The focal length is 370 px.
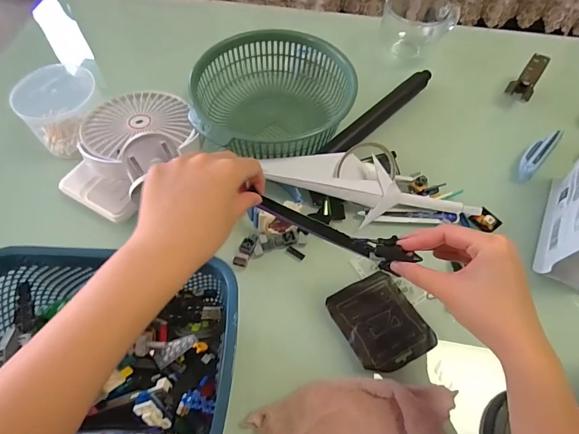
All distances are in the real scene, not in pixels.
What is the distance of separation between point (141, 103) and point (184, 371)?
0.364m

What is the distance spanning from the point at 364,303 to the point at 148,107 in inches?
15.11

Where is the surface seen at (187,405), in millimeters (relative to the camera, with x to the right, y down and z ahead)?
(-80, 148, 288)

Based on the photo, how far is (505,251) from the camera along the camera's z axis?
27.8cm

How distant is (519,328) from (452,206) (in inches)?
9.29

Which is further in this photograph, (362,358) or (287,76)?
(287,76)

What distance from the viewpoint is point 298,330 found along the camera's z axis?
1.499 feet

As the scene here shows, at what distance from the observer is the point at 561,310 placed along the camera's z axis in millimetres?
526

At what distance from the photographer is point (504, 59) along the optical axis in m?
0.602

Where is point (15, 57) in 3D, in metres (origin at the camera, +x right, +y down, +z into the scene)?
(-1.320, -0.769, 1.736)

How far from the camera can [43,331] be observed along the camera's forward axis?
214mm

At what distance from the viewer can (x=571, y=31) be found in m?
1.213

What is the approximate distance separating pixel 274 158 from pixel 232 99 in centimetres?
16.2

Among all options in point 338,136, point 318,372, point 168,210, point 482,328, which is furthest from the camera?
point 338,136

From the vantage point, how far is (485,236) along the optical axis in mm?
285

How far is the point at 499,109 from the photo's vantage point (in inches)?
24.55

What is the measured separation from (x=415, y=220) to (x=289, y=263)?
0.176 meters

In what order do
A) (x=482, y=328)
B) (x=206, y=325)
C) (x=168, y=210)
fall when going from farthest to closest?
(x=206, y=325) > (x=482, y=328) > (x=168, y=210)

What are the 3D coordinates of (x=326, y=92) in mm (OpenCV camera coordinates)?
(60, -204, 603)

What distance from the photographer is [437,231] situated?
12.00 inches

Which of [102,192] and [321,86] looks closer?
[102,192]

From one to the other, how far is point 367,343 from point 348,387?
0.161 ft
